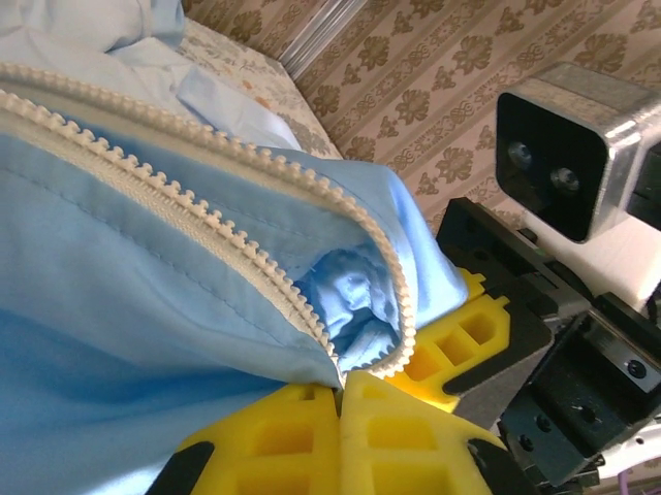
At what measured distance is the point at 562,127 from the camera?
104 millimetres

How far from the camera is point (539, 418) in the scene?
0.15 metres

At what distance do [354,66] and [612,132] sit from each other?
798mm

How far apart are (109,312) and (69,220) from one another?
20 mm

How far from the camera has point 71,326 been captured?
0.09m

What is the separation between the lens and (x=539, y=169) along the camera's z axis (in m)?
0.12

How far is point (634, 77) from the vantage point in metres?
0.58

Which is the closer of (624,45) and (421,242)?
(421,242)

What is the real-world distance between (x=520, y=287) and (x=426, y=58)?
0.71 m

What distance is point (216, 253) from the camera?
0.260ft

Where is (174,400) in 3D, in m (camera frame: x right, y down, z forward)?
(-0.036, 0.034, 0.090)

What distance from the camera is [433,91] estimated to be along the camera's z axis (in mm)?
738

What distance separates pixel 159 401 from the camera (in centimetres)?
9.0

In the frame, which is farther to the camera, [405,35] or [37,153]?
[405,35]

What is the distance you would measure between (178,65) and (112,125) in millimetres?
391

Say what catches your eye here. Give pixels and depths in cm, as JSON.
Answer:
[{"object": "toothed tape", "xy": [207, 222], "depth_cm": 7.8}]

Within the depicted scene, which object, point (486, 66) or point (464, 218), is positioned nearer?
point (464, 218)

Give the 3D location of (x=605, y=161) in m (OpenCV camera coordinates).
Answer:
(0.067, -0.021, 0.098)
